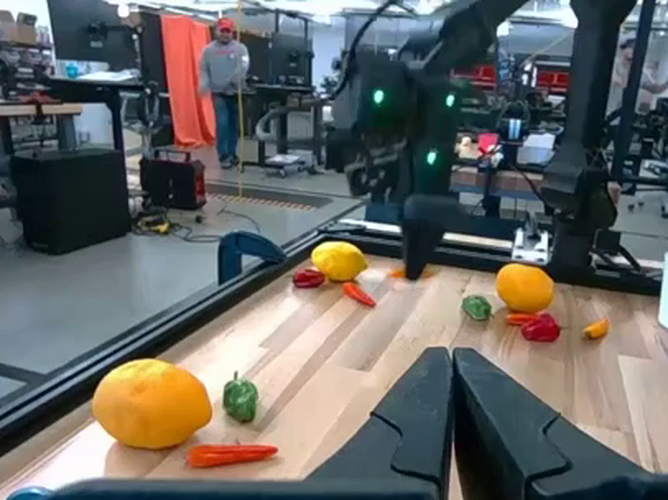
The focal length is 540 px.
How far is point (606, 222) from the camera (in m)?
0.702
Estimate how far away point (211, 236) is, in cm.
385.2
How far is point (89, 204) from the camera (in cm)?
341.1
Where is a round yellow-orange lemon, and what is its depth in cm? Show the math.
Pixel: (152, 408)
Endpoints: (152, 359), (152, 448)
Span in the image = 448 - 359 = 89 px
Real span ≈ 5.8 cm
Depth = focal length · real span / span in the image = 540 · 5.8 / 89 = 35.2 cm
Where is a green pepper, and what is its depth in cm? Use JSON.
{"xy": [241, 390], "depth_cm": 39.7}
